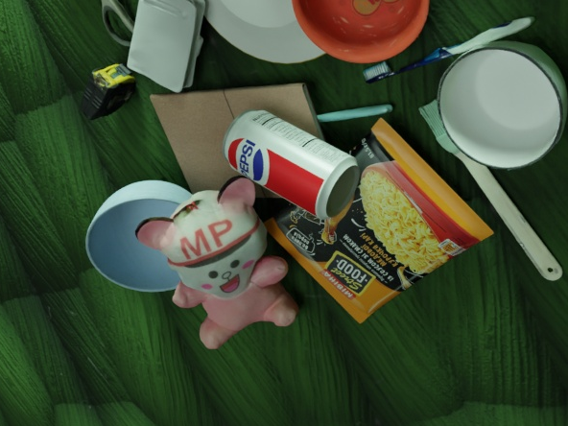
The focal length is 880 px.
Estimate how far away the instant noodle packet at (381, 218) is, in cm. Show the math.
Opposite edges: (314, 280), (436, 173)
True size parallel to the image plane ≈ 17.4 cm
Apparent size = sqrt((436 - 314)^2 + (280 - 173)^2) = 162 px
Distance = focal length * true size / apparent size = 880 * 17.4 / 162 = 94.5 cm
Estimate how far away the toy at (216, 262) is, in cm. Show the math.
Opposite edges: (227, 180), (287, 326)
True size parallel to the image plane ≈ 17.9 cm
Apparent size = sqrt((287 - 227)^2 + (326 - 180)^2) = 158 px
Distance = focal length * true size / apparent size = 880 * 17.9 / 158 = 99.7 cm
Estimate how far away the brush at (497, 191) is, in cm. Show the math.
Opposite edges: (425, 105), (559, 279)
True size parallel to the image plane ≈ 21.6 cm
Apparent size = sqrt((559 - 425)^2 + (279 - 105)^2) = 220 px
Distance = focal length * true size / apparent size = 880 * 21.6 / 220 = 86.4 cm
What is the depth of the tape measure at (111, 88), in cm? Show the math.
Opposite edges: (108, 65), (108, 115)
True size parallel to the image plane ≈ 5.9 cm
Apparent size = 115 - 65 = 50 px
Distance = focal length * true size / apparent size = 880 * 5.9 / 50 = 103.8 cm
